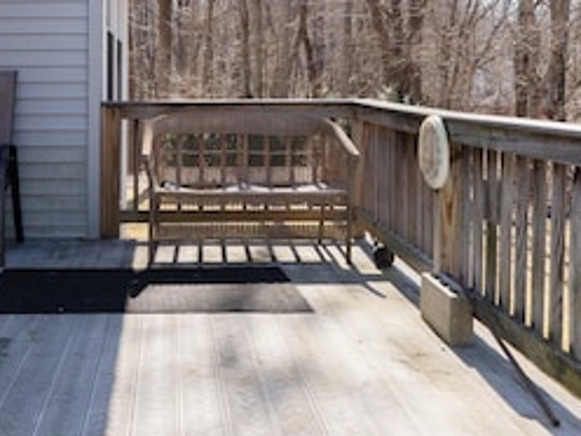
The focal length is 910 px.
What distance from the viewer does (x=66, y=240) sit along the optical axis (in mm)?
5794

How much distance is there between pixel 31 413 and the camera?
2.83 m

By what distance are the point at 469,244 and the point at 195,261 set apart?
1939 mm

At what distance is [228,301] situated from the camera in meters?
4.40

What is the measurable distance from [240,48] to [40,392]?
13375mm

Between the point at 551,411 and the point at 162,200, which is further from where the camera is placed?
the point at 162,200

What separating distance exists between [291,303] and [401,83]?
404 inches

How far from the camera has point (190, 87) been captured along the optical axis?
17450 millimetres

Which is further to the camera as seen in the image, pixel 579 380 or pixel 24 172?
pixel 24 172

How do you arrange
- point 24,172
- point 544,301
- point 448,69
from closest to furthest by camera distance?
point 544,301 < point 24,172 < point 448,69

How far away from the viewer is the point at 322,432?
9.31 ft

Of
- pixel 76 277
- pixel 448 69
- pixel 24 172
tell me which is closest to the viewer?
pixel 76 277

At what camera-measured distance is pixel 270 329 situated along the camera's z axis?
3.94m

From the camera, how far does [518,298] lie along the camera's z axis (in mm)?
3460

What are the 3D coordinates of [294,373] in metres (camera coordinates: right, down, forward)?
(0.00, 0.54, 3.37)

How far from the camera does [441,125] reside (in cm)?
388

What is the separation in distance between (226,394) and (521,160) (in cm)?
132

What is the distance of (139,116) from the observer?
233 inches

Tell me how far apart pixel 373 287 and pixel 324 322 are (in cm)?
78

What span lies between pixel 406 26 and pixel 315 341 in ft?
36.5

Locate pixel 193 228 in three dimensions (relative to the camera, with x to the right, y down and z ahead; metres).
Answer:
(-0.56, 0.06, 5.30)

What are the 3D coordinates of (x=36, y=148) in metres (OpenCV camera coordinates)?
(-1.62, -0.43, 5.70)

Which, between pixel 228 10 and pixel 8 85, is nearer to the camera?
pixel 8 85
